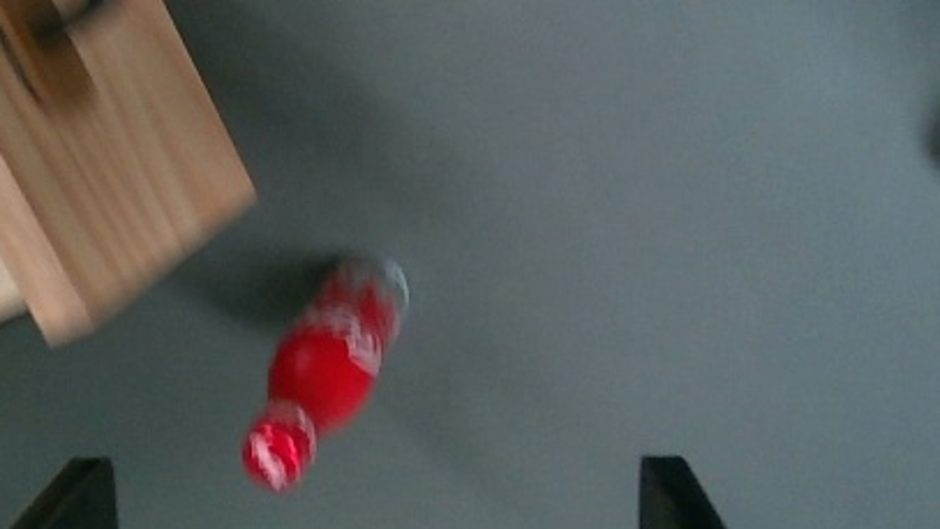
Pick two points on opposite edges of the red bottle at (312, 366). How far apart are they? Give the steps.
True size ~ 5.1 cm
Endpoints: (277, 348), (368, 394)
Size in the image = sqrt((368 - 277)**2 + (394 - 348)**2) = 102 px
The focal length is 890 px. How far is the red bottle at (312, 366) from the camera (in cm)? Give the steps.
Distance = focal length * true size / size in the image = 890 * 5.1 / 102 = 44.5 cm
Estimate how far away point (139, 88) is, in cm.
30.4
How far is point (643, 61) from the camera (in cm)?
50.2
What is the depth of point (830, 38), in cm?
48.6
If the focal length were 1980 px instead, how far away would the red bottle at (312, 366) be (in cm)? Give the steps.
Distance = focal length * true size / size in the image = 1980 * 5.1 / 102 = 99.0 cm
